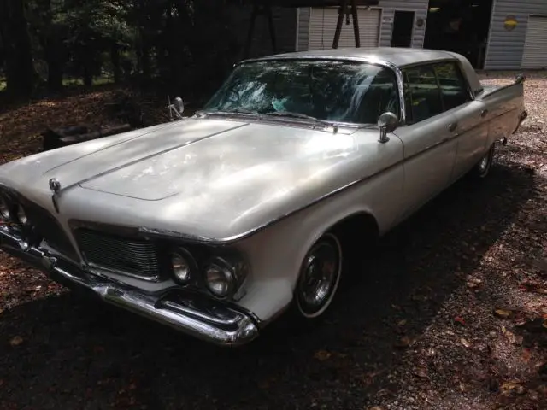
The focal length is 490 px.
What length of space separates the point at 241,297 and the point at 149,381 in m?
0.83

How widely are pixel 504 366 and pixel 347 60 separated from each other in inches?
92.7

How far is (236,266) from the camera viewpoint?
7.18ft

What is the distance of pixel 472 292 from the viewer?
3400mm

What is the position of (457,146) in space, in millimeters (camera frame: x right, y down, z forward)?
(1569, -499, 4137)

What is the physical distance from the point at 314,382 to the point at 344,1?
29.4ft

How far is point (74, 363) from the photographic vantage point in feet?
8.98

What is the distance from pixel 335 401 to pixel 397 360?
0.49m

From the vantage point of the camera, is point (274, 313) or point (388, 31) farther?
point (388, 31)

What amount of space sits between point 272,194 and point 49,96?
11068mm

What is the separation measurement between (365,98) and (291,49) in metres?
12.3

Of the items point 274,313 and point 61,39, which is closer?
point 274,313

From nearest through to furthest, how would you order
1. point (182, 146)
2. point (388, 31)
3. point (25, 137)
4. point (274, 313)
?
point (274, 313), point (182, 146), point (25, 137), point (388, 31)

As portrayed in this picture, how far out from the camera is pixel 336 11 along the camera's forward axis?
1524 centimetres

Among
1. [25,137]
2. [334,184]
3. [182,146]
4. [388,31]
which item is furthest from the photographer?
[388,31]

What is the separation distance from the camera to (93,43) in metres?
19.5

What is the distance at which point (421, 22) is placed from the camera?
56.0 feet

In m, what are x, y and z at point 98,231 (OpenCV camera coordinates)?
(-0.88, 0.13, 2.44)

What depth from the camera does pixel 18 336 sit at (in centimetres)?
296

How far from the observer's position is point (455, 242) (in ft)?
13.6

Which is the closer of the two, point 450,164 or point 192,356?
point 192,356

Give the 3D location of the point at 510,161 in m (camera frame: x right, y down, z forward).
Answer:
(3.10, -0.56, 6.34)

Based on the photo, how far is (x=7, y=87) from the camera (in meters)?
11.8
